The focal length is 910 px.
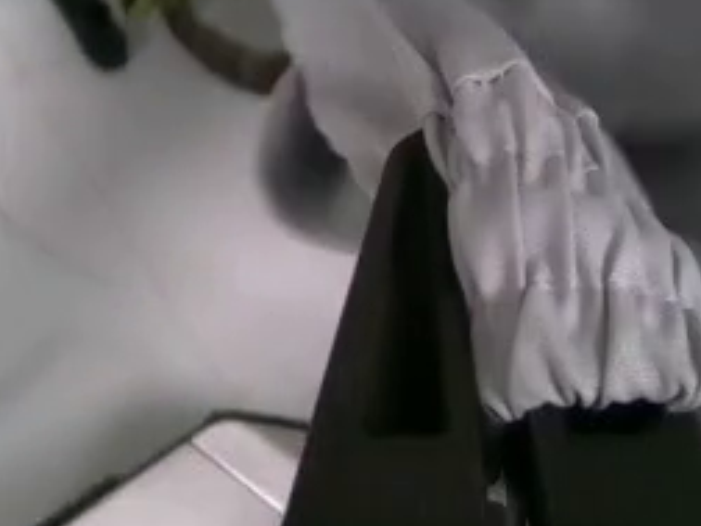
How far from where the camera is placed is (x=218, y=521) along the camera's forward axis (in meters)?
0.598

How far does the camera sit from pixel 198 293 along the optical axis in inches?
35.38

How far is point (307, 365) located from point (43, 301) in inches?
10.15

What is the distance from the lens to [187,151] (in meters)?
0.935

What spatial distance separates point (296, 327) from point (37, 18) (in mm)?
411

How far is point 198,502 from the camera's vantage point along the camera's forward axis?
597mm

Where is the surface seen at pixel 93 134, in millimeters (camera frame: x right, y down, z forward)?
(-255, -128, 903)

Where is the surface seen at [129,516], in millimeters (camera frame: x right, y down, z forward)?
(-136, 156, 581)

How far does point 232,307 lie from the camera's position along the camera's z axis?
0.908 metres

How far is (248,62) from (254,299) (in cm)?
23.6

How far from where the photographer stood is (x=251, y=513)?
1.990 feet

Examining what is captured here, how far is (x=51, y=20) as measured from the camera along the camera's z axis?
919 mm

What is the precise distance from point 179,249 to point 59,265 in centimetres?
11.4

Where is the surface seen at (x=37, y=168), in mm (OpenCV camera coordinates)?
(-298, -92, 872)

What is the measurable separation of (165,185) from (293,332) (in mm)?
197

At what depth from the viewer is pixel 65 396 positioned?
0.827 m

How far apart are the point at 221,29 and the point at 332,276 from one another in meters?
0.283

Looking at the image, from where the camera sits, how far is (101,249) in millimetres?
876
